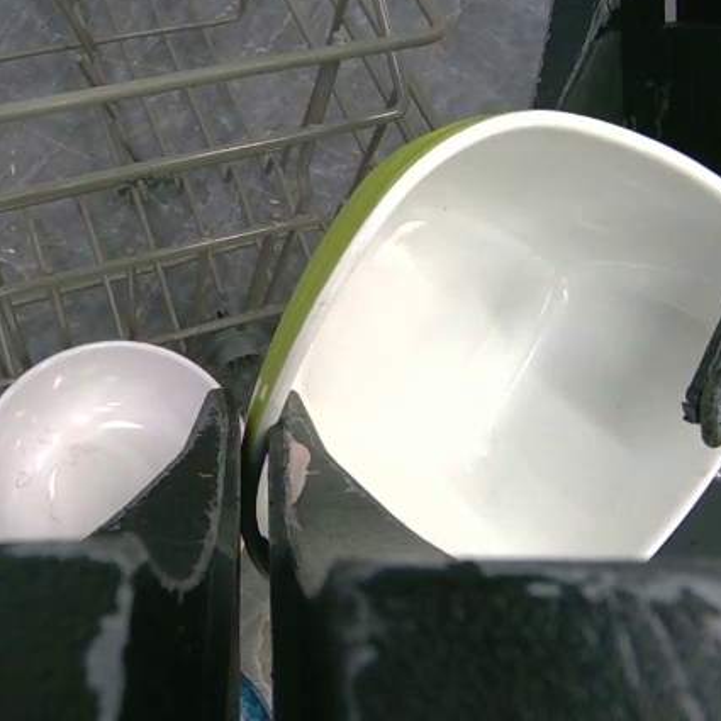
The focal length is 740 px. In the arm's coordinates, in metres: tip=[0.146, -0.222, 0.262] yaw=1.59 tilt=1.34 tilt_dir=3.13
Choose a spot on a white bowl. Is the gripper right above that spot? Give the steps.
White bowl: at (89, 423)
Going straight down, the gripper lands at: (258, 407)
Gap right in the picture ≈ -0.054 m
Gap up in the picture ≈ 0.052 m, ignoring height (the point only appears below the landing spot because of the viewpoint)
Picture right, in the arm's axes = (cos(yaw), sin(yaw)) = (cos(1.59), sin(1.59)) = (-0.019, 1.000)
Picture up, in the arm's axes = (-sin(yaw), cos(yaw)) = (-1.000, -0.019)
Move = gap right * picture right + gap up * picture up = -0.054 * (-0.019, 1.000) + 0.052 * (-1.000, -0.019) = (-0.051, -0.055) m
New position = tip + move = (0.146, -0.222) + (-0.051, -0.055) = (0.095, -0.277) m
Distance to move = sqrt((-0.051)^2 + (-0.055)^2) = 0.075 m
Lined up (within 0.02 m)? 0.075 >= 0.02, so no
